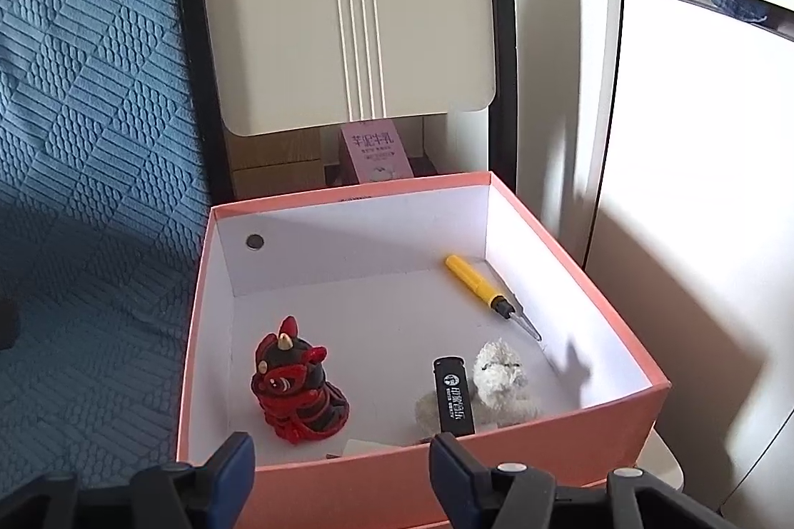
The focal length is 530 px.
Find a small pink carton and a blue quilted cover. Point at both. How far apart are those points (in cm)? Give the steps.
Small pink carton: pixel (372, 153), depth ≈ 143.9 cm
Blue quilted cover: pixel (62, 146), depth ≈ 51.2 cm
Difference in the image plane ≈ 48.8 cm
Depth difference = 143.9 - 51.2 = 92.7 cm
Straight-line distance = √(difference in the image plane² + depth difference²) = √(48.8² + 92.7²) = 104.8 cm
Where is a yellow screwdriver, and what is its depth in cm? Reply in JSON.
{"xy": [490, 298], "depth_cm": 53.8}
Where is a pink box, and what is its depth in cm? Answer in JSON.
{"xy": [357, 499], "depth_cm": 29.2}
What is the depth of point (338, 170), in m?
1.555
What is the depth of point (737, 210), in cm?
35.9
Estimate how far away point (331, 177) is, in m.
1.545
